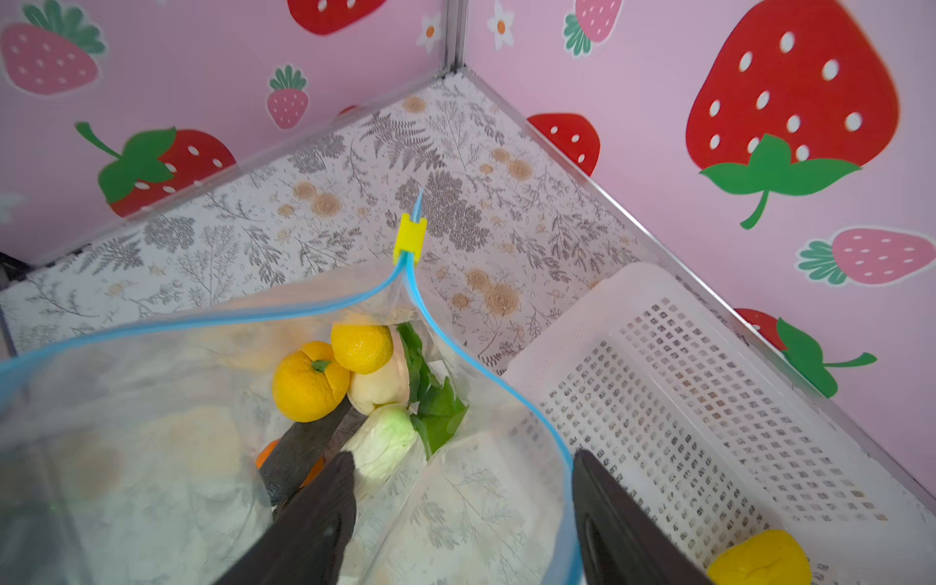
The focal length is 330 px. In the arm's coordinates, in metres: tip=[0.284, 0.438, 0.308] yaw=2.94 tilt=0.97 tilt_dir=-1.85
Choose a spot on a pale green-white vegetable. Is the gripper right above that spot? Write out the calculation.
Pale green-white vegetable: pixel (385, 440)
Where the gripper would land: (429, 473)
Error right in the image ≈ -0.042 m
Error up in the image ≈ 0.024 m
Image right, in the arm's axes = (cos(yaw), sin(yaw)) = (cos(2.94), sin(2.94)) = (-0.980, 0.200)
Image up, in the arm's axes = (-sin(yaw), cos(yaw)) = (-0.200, -0.980)
Move = error right × image right + error up × image up = -0.042 × (-0.980, 0.200) + 0.024 × (-0.200, -0.980) = (0.036, -0.032) m
Target = tip + move = (0.284, 0.438) + (0.036, -0.032) = (0.320, 0.406) m
Distance to move = √(0.036² + (-0.032)²) = 0.048 m
Lined up (within 0.02 m)? 0.048 ≥ 0.02, so no
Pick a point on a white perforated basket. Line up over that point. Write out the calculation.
White perforated basket: pixel (710, 405)
Where the gripper would land: (429, 473)
Error right in the image ≈ 0.316 m
Error up in the image ≈ 0.063 m
Image right, in the arm's axes = (cos(yaw), sin(yaw)) = (cos(2.94), sin(2.94)) = (-0.980, 0.200)
Image up, in the arm's axes = (-sin(yaw), cos(yaw)) = (-0.200, -0.980)
Move = error right × image right + error up × image up = 0.316 × (-0.980, 0.200) + 0.063 × (-0.200, -0.980) = (-0.322, 0.001) m
Target = tip + move = (0.284, 0.438) + (-0.322, 0.001) = (-0.038, 0.439) m
Distance to move = √((-0.322)² + 0.001²) = 0.322 m
Lined up already (within 0.02 m)? 0.322 ≥ 0.02, so no
